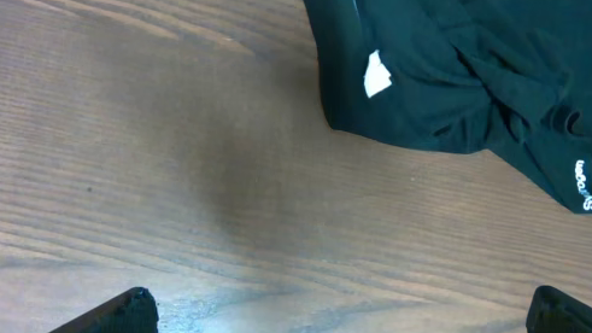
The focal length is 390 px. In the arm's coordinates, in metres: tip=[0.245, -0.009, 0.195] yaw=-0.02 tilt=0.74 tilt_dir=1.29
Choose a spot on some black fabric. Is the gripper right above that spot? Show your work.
Black fabric: at (523, 34)
Where the gripper would land: (268, 282)
Error right in the picture: about 0.231 m
Error up in the picture: about 0.234 m
Picture right, in the arm's axes = (cos(yaw), sin(yaw)) = (cos(-0.02), sin(-0.02)) = (1.000, -0.020)
Picture up, in the arm's axes = (-sin(yaw), cos(yaw)) = (0.020, 1.000)
Move = error right * picture right + error up * picture up = 0.231 * (1.000, -0.020) + 0.234 * (0.020, 1.000) = (0.236, 0.229) m
Goal = tip + move = (0.245, -0.009) + (0.236, 0.229) = (0.481, 0.220) m
Distance to move = sqrt(0.236^2 + 0.229^2) = 0.329 m
Lined up (within 0.02 m)? 0.329 >= 0.02, so no
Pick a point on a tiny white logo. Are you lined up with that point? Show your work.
Tiny white logo: at (588, 205)
Where the gripper would land: (268, 282)
Error right in the picture: about 0.291 m
Error up in the picture: about 0.070 m
Picture right, in the arm's axes = (cos(yaw), sin(yaw)) = (cos(-0.02), sin(-0.02)) = (1.000, -0.020)
Picture up, in the arm's axes = (-sin(yaw), cos(yaw)) = (0.020, 1.000)
Move = error right * picture right + error up * picture up = 0.291 * (1.000, -0.020) + 0.070 * (0.020, 1.000) = (0.292, 0.064) m
Goal = tip + move = (0.245, -0.009) + (0.292, 0.064) = (0.537, 0.055) m
Distance to move = sqrt(0.292^2 + 0.064^2) = 0.299 m
Lined up (within 0.02 m)? 0.299 >= 0.02, so no
